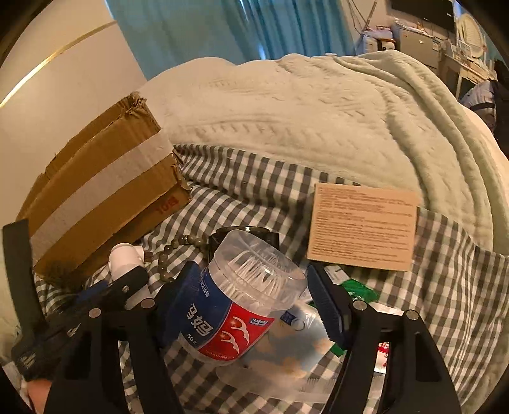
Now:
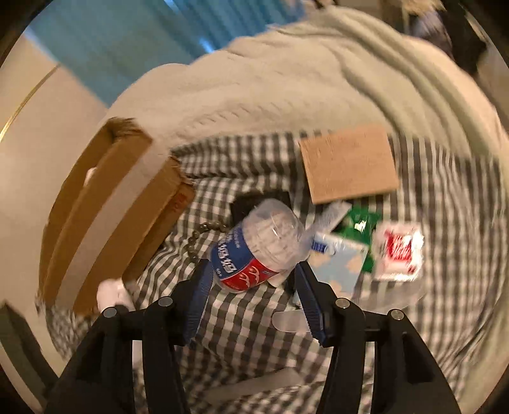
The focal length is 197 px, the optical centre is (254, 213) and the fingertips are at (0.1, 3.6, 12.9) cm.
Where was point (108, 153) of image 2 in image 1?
[106, 130]
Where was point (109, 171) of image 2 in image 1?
[101, 149]
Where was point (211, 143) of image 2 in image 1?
[223, 152]
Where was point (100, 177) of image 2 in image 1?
[90, 151]
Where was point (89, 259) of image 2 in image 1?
[59, 229]
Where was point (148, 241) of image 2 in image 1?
[124, 233]
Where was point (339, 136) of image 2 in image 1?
[363, 190]
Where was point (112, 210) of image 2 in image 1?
[94, 189]
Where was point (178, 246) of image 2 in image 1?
[153, 248]
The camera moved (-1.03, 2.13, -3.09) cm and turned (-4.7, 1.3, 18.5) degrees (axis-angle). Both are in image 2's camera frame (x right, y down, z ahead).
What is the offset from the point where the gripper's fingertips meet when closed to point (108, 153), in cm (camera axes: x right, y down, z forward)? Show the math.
Same point in image 1: (106, 130)
Lens distortion: too large to triangulate
Estimated depth ≈ 15.6 cm
Right of the camera ≈ -15.1 cm
Down from the camera ≈ -6.2 cm
From the fingertips = (right, down, depth) − fingertips = (-15.1, -6.2, 15.6) − (0.1, 3.6, 12.9) = (-15.2, -9.8, 2.7) cm
Between the fingers? no
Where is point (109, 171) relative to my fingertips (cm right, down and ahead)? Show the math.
Same point in image 1: (101, 149)
Lens distortion: too large to triangulate
Estimated depth ≈ 16.4 cm
Right of the camera ≈ -15.4 cm
Down from the camera ≈ -4.5 cm
From the fingertips = (right, down, depth) − fingertips = (-15.4, -4.5, 16.4) − (0.1, 3.6, 12.9) = (-15.5, -8.1, 3.5) cm
Between the fingers? no
